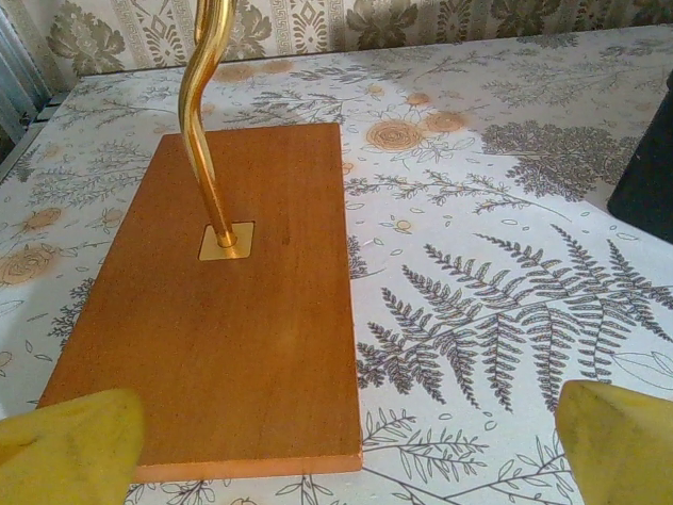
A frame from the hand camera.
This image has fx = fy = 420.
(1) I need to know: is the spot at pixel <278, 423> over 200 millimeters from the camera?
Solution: No
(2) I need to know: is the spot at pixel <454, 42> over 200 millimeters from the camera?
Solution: Yes
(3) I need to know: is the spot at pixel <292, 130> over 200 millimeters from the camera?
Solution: Yes
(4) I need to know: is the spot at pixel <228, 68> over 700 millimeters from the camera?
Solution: No
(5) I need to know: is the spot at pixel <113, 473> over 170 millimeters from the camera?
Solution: No
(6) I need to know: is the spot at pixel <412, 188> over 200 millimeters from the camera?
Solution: Yes
